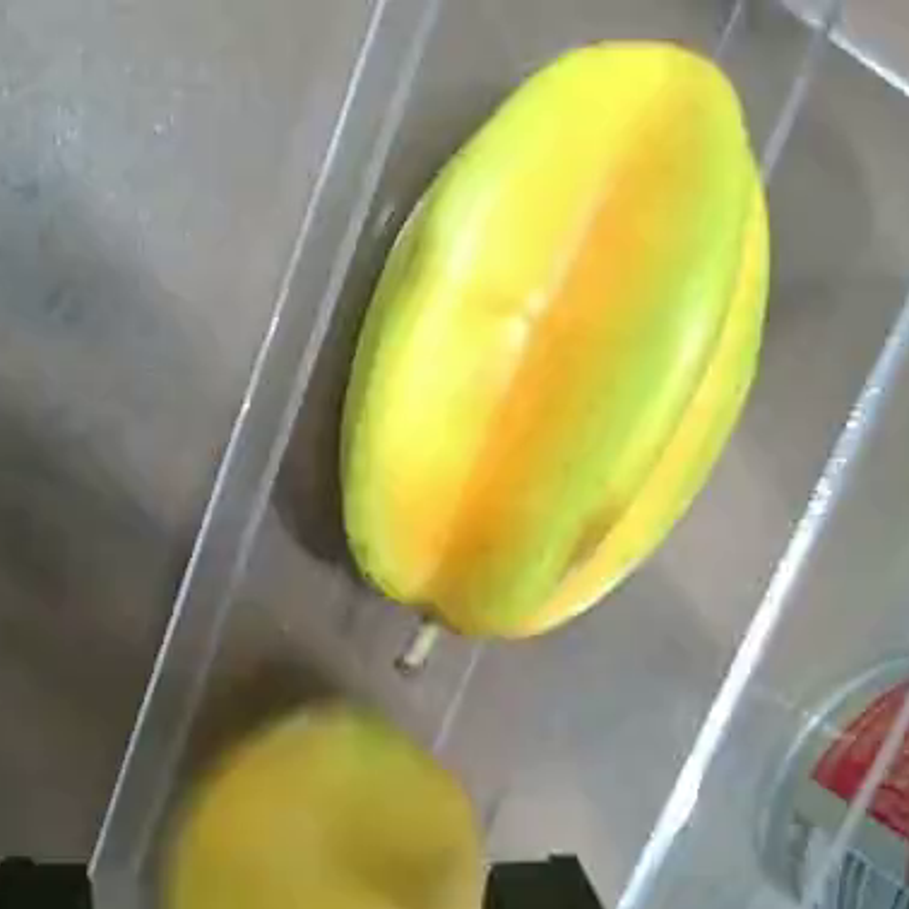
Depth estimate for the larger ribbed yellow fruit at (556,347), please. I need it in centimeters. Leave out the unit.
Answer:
14.3
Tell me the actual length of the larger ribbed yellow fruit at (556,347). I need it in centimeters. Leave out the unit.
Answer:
9.9
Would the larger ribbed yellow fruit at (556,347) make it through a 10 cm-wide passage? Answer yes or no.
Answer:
yes
